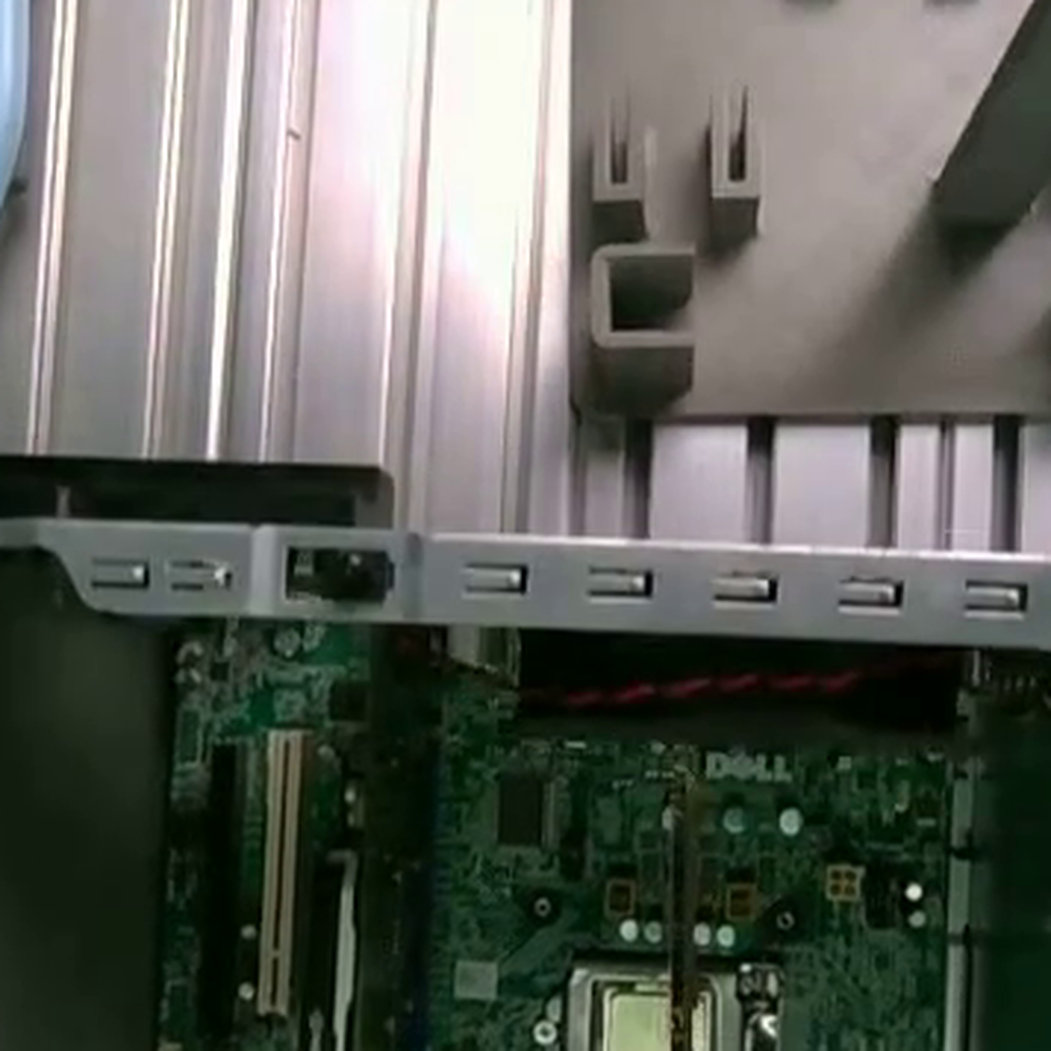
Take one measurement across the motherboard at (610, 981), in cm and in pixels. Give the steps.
Actual span ≈ 24.2 cm
Edges: (162, 978), (942, 984)
Apparent span = √((942 - 162)² + (984 - 978)²) = 780 px
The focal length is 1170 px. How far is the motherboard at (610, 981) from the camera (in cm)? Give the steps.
Depth = focal length × actual span / apparent span = 1170 × 24.2 / 780 = 36.3 cm
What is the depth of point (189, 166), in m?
0.387
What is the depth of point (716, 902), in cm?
36.1
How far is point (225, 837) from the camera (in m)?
0.358
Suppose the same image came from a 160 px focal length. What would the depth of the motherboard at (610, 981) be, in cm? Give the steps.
Depth = focal length × actual span / apparent span = 160 × 24.2 / 780 = 5.0 cm
